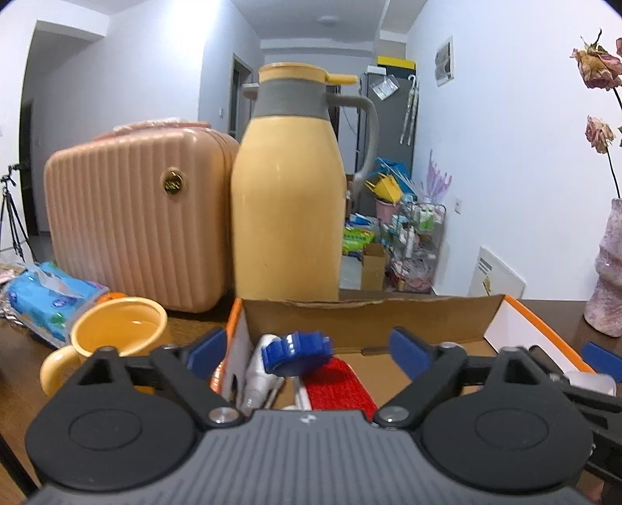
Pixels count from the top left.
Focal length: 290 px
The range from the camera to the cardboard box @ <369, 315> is 30.2 cm.
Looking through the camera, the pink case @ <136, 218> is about 30.4 cm away.
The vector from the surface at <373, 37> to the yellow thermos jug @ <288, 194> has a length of 427.5 cm.
